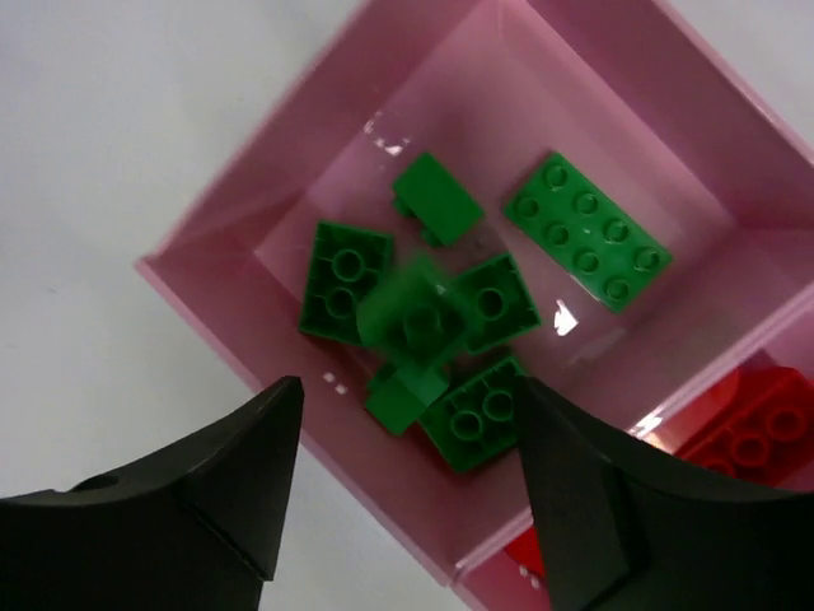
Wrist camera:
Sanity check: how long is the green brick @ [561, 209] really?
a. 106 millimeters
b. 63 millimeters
b

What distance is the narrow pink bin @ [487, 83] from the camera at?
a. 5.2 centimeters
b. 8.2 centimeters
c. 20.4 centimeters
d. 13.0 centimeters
c

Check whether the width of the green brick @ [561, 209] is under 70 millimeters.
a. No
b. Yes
b

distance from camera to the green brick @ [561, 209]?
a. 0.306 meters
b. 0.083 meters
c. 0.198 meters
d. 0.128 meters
c

